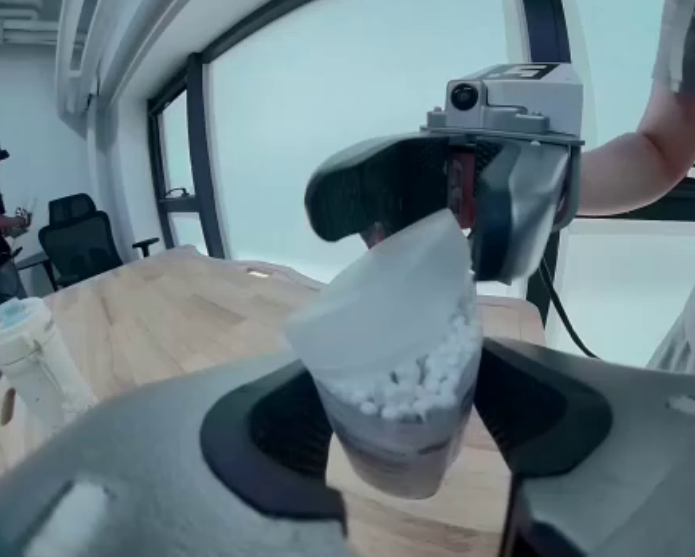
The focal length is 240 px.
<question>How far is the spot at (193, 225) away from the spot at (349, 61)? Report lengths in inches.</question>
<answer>roughly 61.8 in</answer>
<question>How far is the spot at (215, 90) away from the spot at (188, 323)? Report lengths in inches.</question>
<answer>roughly 52.4 in</answer>
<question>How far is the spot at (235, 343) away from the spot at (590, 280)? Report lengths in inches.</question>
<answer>roughly 37.6 in</answer>
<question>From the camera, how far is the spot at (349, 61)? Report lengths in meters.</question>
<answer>roughly 0.646 m</answer>
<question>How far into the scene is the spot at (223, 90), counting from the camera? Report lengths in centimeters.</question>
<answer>roughly 103.5 cm</answer>
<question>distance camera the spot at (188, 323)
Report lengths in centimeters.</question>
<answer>roughly 49.6 cm</answer>
